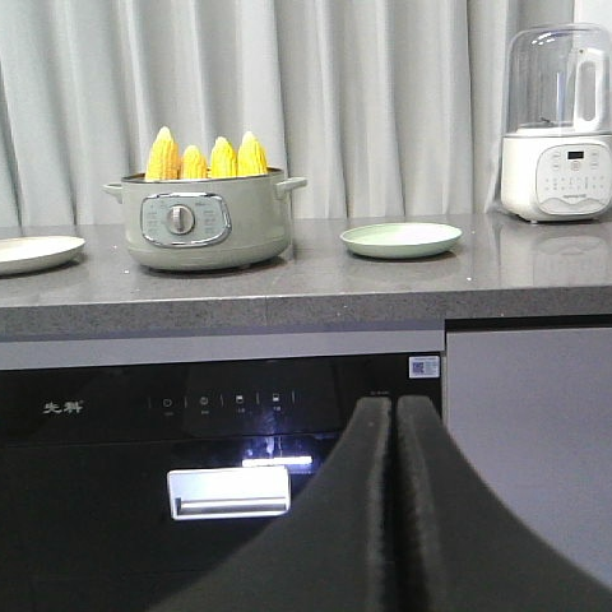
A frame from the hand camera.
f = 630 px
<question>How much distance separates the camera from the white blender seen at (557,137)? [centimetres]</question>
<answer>The depth is 119.9 centimetres.</answer>
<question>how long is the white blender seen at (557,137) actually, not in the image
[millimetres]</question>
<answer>It's about 369 millimetres long.</answer>
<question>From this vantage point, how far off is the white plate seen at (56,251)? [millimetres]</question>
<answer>970 millimetres from the camera.</answer>
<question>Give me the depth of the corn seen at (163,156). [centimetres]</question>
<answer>It's 99.1 centimetres away.</answer>
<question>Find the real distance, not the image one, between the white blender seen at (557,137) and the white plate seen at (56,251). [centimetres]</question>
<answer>My estimate is 88.2 centimetres.</answer>
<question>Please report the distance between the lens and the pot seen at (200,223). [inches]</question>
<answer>34.2 inches from the camera.</answer>
